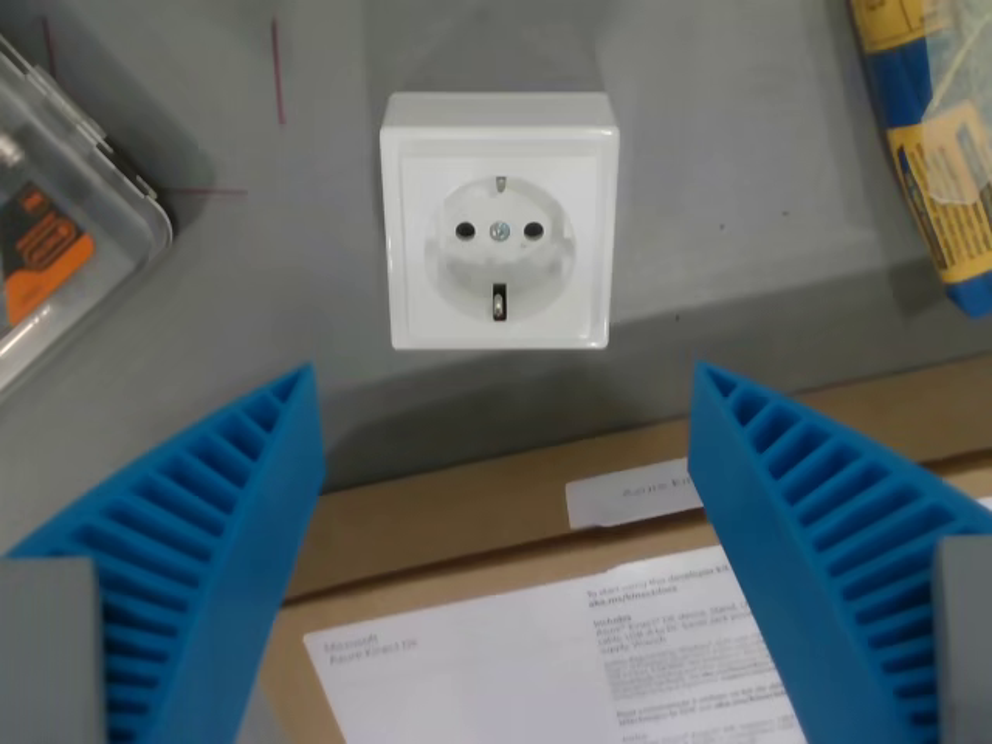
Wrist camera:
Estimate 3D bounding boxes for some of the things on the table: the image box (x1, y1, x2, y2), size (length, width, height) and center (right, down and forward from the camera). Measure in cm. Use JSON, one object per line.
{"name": "white power socket", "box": [381, 93, 618, 349], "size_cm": [6.1, 5.9, 5.0], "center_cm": [0.1, -4.5, 26.6]}

